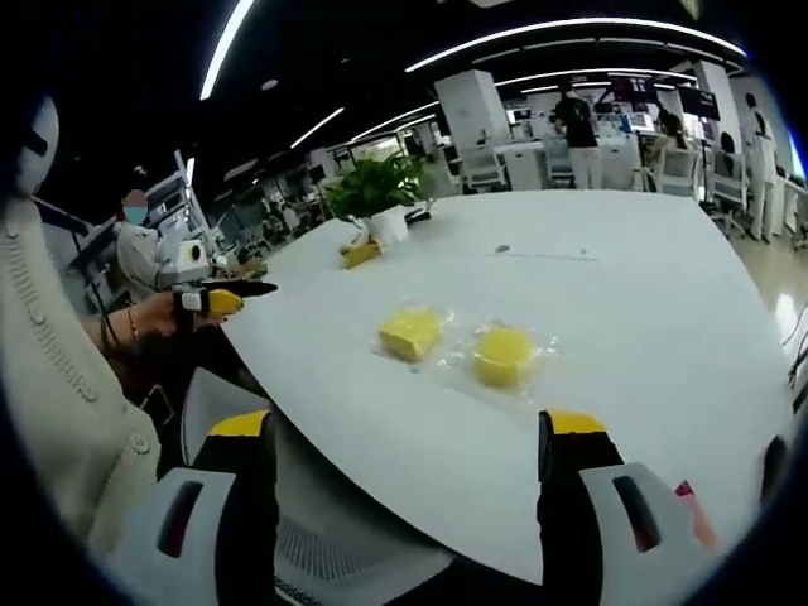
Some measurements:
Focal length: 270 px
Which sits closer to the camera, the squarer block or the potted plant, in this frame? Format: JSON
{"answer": "squarer block"}

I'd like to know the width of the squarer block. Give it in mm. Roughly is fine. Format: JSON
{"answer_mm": 95}

